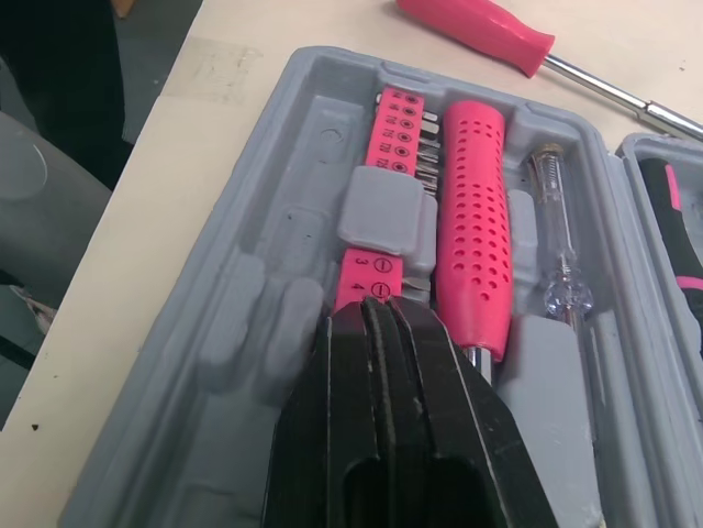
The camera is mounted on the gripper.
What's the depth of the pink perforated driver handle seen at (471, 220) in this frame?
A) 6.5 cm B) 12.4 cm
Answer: B
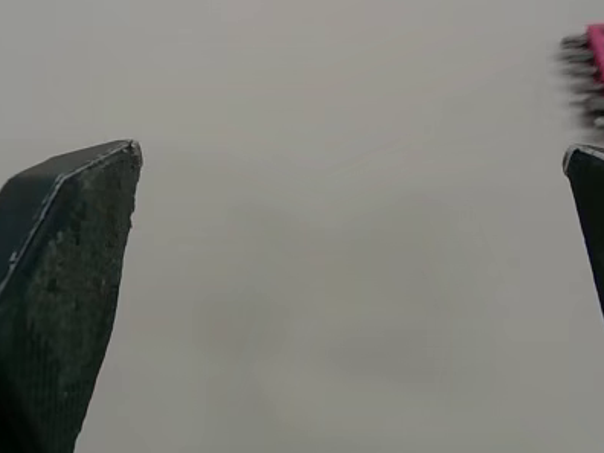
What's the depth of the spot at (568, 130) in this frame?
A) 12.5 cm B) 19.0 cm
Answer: B
